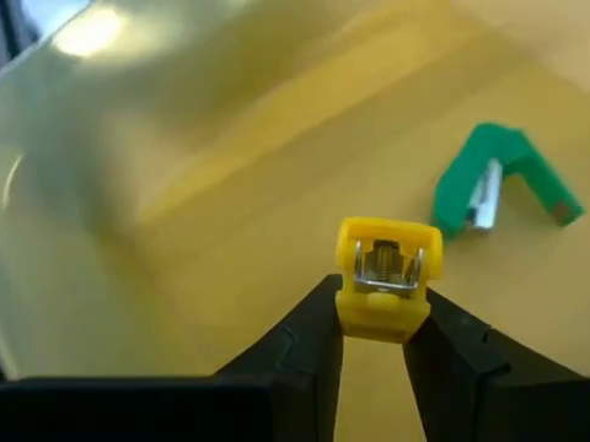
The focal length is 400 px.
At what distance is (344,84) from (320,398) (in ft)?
0.469

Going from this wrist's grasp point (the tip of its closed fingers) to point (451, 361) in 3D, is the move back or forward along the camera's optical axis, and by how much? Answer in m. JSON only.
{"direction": "back", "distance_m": 0.041}

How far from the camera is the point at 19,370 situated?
11.6cm

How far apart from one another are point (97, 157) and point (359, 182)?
0.337 ft

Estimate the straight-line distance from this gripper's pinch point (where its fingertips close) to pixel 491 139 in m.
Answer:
0.069

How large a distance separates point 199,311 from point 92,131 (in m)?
0.079

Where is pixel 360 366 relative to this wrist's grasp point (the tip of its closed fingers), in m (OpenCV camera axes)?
(0.002, 0.030, 0.028)

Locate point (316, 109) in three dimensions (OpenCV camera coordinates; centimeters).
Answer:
(1.0, -4.8, 17.3)

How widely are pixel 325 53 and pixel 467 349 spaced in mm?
154

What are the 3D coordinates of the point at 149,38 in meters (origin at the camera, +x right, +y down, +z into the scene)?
(-0.052, -0.067, 0.151)

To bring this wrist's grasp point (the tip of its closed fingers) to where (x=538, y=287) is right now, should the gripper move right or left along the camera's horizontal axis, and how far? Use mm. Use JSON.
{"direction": "right", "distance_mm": 63}

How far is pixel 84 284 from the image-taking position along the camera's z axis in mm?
149

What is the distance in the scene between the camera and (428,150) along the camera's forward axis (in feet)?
0.512

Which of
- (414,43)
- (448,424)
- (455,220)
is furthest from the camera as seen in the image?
(414,43)

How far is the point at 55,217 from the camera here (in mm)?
155

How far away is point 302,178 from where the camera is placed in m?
0.165

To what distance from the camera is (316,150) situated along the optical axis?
6.60 inches

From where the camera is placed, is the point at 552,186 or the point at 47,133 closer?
the point at 552,186

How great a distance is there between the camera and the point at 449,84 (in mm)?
163

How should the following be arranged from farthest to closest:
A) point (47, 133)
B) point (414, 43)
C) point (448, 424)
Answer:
point (414, 43) → point (47, 133) → point (448, 424)

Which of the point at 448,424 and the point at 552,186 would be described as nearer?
the point at 448,424

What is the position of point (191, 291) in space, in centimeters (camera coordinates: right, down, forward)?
(-4.0, 2.8, 16.0)

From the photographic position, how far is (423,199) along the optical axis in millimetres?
150

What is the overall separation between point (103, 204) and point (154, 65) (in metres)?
0.059

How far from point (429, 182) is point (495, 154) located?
29mm

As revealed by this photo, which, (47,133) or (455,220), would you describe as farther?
(47,133)

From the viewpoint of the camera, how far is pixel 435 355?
7.4 cm
